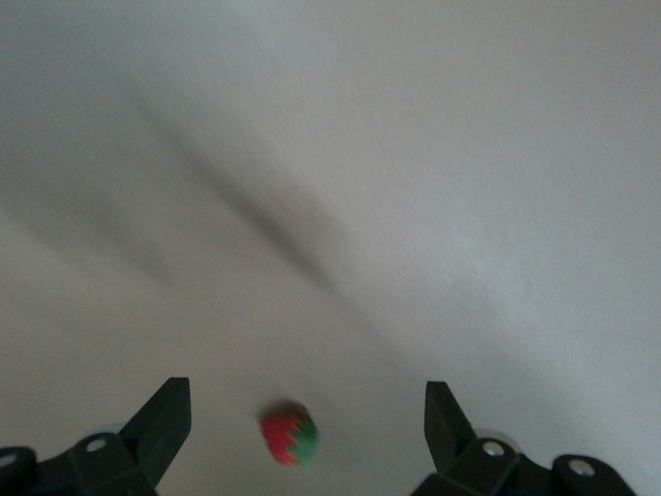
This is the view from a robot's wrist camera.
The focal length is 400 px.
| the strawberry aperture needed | 1.3 inches |
